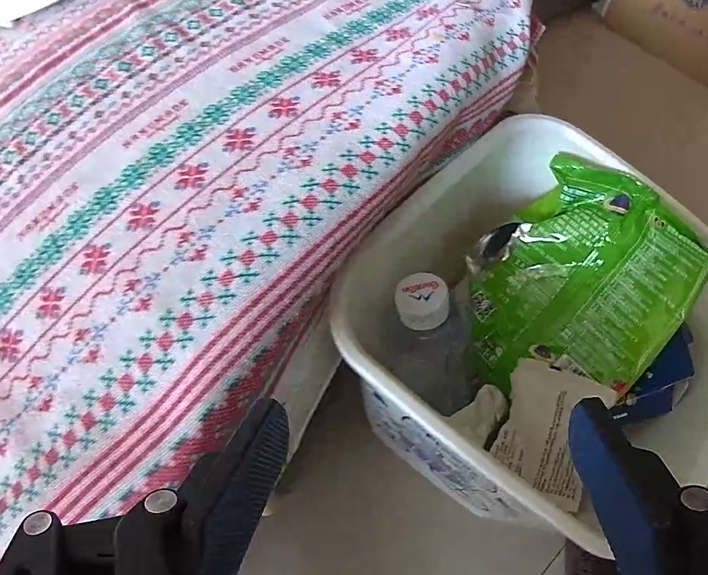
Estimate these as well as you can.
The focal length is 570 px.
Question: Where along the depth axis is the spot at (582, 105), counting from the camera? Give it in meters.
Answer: around 0.745 meters

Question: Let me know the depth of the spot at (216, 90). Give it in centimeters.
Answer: around 23.8 centimeters

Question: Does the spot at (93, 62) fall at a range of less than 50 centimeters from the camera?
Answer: yes

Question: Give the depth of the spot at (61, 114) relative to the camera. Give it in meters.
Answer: around 0.239 meters

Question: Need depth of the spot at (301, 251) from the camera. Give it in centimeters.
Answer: around 18.9 centimeters

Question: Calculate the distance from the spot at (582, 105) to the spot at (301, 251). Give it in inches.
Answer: around 30.1 inches

